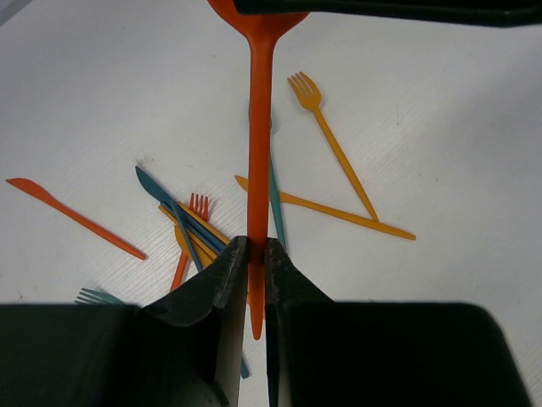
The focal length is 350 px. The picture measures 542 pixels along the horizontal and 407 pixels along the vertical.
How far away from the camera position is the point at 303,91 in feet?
1.19

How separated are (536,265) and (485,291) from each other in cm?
5.3

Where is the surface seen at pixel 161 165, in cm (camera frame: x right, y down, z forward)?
(-11.8, -4.0, 37.3)

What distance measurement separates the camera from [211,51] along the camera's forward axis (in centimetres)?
38.7

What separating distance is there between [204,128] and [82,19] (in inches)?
8.24

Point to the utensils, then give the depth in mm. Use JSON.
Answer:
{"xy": [344, 165], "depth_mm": 351}

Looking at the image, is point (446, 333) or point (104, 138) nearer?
point (446, 333)

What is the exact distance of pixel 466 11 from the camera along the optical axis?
6.7 centimetres

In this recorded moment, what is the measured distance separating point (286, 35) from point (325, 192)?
0.590 feet

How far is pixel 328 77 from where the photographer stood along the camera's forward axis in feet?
1.21

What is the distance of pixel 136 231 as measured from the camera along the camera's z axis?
1.195 feet

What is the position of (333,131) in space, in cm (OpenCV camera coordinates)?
(6.5, -7.5, 36.1)

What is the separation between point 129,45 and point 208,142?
154 mm

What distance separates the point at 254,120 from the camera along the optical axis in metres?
0.12

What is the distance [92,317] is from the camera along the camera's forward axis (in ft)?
0.11

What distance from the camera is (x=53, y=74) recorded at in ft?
1.32

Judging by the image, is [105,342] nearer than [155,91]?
Yes

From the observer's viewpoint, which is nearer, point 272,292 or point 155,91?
point 272,292

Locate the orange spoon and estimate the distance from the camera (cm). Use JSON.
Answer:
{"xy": [259, 120], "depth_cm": 12.3}
